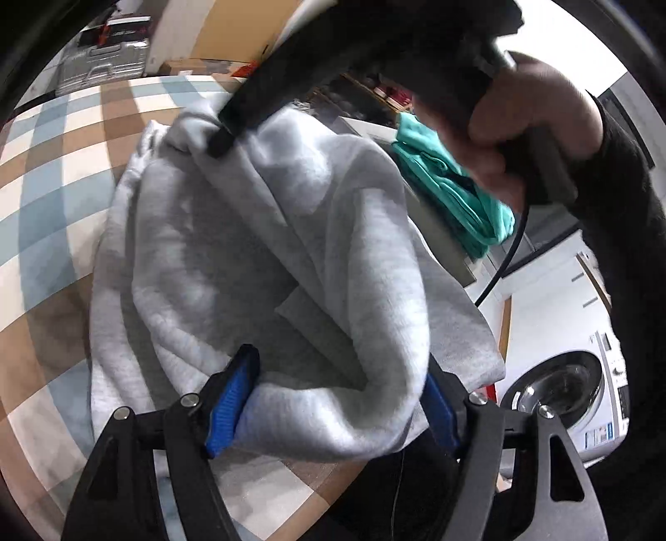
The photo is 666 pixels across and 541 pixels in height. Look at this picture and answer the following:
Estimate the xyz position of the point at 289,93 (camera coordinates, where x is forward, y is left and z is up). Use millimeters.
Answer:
(82, 19, 79)

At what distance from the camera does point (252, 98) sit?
0.275 ft

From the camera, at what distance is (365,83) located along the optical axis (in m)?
1.107

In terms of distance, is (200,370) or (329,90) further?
(329,90)

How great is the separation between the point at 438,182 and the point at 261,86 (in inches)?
19.12

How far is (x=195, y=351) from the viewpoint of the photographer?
0.126 meters

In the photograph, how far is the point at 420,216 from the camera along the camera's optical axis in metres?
0.520

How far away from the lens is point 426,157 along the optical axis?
48.7 cm

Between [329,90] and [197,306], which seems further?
[329,90]

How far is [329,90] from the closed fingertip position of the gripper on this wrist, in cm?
167.4

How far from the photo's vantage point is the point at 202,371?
125mm

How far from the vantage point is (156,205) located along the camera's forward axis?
13.3 centimetres

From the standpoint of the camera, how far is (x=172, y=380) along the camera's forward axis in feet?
0.377

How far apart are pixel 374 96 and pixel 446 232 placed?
3.733ft

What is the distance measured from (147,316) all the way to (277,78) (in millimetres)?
139

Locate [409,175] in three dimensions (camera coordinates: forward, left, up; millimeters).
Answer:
(520, -166, 249)

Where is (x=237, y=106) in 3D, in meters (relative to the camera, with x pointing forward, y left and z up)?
(0.088, 0.044, 0.081)

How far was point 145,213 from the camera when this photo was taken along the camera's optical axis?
0.428 ft

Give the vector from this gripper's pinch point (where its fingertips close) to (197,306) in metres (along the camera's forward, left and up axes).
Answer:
(0.003, 0.079, 0.024)

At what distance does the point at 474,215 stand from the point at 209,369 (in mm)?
521

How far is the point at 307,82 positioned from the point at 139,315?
0.492 ft

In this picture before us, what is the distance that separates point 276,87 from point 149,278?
0.415 feet
